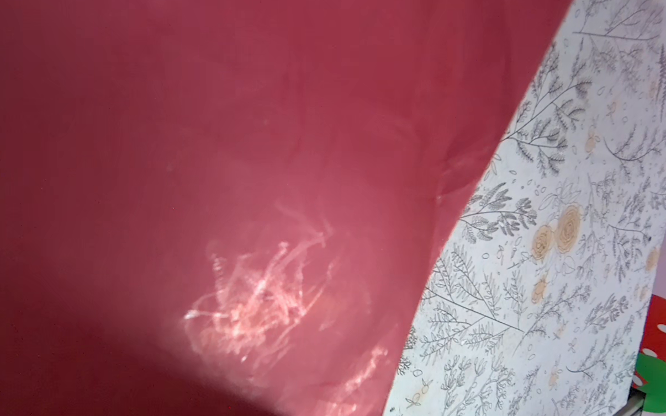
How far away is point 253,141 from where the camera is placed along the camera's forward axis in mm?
66

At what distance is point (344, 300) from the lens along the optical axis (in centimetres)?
9.1

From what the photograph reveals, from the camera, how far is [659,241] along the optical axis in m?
0.484

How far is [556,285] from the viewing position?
0.344 meters

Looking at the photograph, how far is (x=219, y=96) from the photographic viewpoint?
6.1 centimetres

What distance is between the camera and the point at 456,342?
0.265 metres

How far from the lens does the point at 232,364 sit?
7.6cm

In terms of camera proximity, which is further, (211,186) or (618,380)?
(618,380)

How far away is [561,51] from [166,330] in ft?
1.044

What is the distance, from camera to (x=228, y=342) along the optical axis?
0.243ft

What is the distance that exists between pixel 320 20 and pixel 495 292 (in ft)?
0.867

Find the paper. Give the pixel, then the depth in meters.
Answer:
[120,133], 0.054 meters

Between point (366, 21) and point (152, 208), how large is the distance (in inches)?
2.02

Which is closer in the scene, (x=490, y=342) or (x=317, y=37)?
(x=317, y=37)

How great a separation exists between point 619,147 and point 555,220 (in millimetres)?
111

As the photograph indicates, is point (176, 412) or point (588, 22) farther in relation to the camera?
point (588, 22)

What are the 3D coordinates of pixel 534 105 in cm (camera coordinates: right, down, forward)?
(13.7, -6.4, 28.2)

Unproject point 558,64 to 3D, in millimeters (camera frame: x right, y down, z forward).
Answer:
(155, -91, 291)
